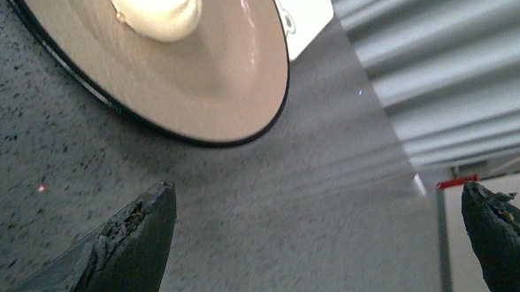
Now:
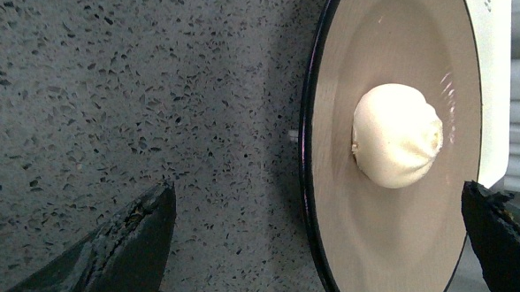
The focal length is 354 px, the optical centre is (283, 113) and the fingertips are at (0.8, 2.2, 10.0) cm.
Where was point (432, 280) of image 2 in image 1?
[268, 99]
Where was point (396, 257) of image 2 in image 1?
[225, 94]
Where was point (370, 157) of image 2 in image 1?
[138, 18]
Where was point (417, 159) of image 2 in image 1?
out of view
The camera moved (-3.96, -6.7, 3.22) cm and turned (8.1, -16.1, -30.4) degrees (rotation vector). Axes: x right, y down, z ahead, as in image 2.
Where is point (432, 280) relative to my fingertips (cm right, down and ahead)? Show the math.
Same point in image 1: (268, 99)
Lens distortion: small
Corrected for the turn = (268, 99) rotated by (-8.1, 16.1, 30.4) degrees = (361, 168)
Parallax in y = 168 - 280 = -112 px
Pixels from centre = 168 - 113 = 55 px
Depth = (focal length * move down - pixels from centre * move ahead) / parallax = (354 * (-6.7) - 55 * 3.22) / (-112) = (-2371.8 - 177.1) / (-112) = -2548.9 / (-112) = 22.8 cm
Right of the camera: about 9.8 cm
Down from the camera: about 10.9 cm
Offset = (right, down, depth) - fingertips = (9.8, 10.9, 22.8) - (0.8, 2.2, 10.0) = (9.0, 8.7, 12.8) cm
If I closed now, would that point be between the fingertips? no
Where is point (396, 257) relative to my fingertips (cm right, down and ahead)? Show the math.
Same point in image 1: (225, 94)
Lens distortion: small
Corrected for the turn = (225, 94) rotated by (-8.1, 16.1, 30.4) degrees = (325, 141)
Parallax in y = 141 - 257 = -116 px
Pixels from centre = 141 - 113 = 28 px
Depth = (focal length * move down - pixels from centre * move ahead) / parallax = (354 * (-6.7) - 28 * 3.22) / (-116) = (-2371.8 - 90.16) / (-116) = -2461.96 / (-116) = 21.2 cm
Right of the camera: about 6.9 cm
Down from the camera: about 8.8 cm
Offset = (right, down, depth) - fingertips = (6.9, 8.8, 21.2) - (0.8, 2.2, 10.0) = (6.1, 6.6, 11.2) cm
If I closed now, would that point be between the fingertips? no
